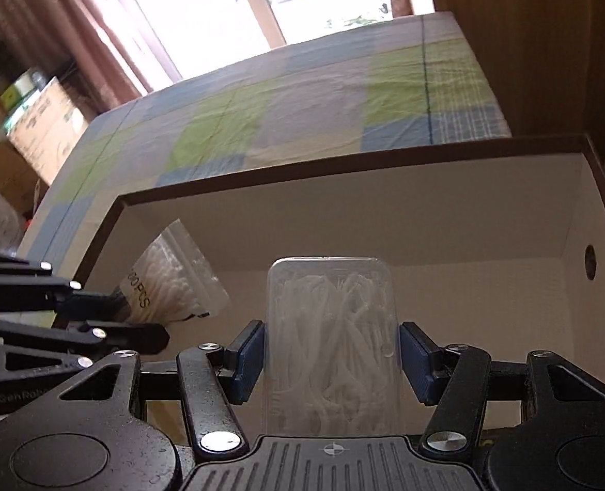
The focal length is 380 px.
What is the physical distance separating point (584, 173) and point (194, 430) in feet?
0.715

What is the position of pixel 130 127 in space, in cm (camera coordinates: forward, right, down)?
(65.8, -33.0, -22.1)

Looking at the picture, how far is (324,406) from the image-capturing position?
112 mm

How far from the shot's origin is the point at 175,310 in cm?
15.0

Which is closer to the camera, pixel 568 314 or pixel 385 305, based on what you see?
pixel 385 305

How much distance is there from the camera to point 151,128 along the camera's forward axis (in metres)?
0.615

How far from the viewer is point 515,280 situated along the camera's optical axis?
0.790 feet

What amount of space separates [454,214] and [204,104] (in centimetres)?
49.3

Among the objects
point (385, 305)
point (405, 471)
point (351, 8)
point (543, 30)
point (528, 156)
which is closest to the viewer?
point (405, 471)

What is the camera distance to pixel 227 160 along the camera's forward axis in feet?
1.553

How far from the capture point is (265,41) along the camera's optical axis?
5.527 ft

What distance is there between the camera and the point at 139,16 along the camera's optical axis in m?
1.509

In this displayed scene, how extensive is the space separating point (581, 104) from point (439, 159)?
0.677 m

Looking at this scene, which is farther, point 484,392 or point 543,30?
point 543,30

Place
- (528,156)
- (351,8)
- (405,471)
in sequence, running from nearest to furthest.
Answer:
(405,471) → (528,156) → (351,8)

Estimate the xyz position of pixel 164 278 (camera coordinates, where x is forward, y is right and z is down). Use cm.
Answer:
(15.0, -5.7, 1.3)

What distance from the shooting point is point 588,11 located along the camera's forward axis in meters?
0.440

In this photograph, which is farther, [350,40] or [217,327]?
[350,40]

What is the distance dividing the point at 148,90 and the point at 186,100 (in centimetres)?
118.3

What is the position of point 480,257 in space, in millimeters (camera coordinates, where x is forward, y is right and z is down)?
(254, 126, 9)

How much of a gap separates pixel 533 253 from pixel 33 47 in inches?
86.06

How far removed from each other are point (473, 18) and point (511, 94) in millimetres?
180

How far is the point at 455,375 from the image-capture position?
0.078m
